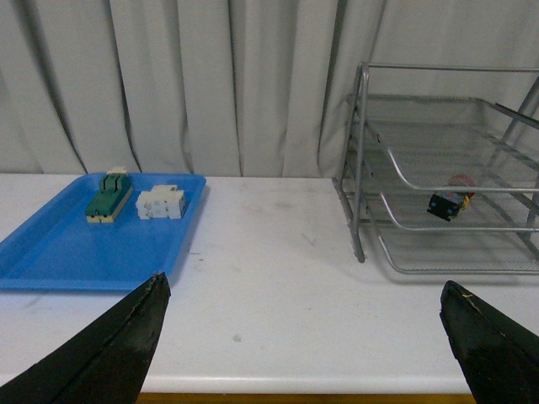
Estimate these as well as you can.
the blue tray depth value (cm)	55
true width of the white block (cm)	8
the white block range from camera (cm)	59
